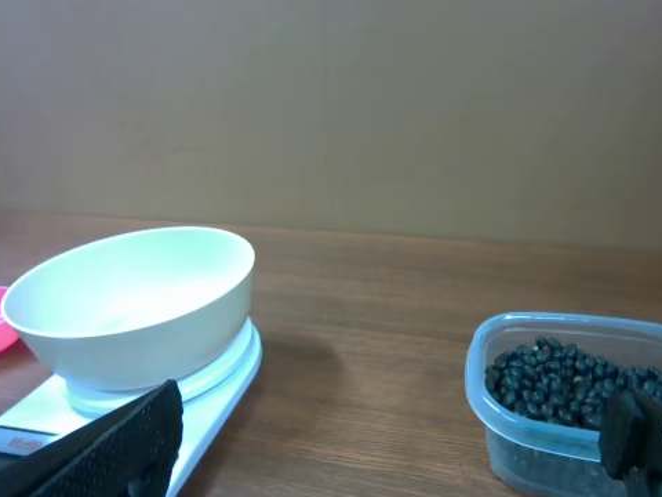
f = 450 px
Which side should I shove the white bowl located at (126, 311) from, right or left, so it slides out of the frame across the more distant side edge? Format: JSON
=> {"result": "left"}
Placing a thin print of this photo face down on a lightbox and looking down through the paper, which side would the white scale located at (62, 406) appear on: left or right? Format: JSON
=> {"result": "right"}
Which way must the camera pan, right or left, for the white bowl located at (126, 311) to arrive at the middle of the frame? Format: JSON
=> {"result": "left"}
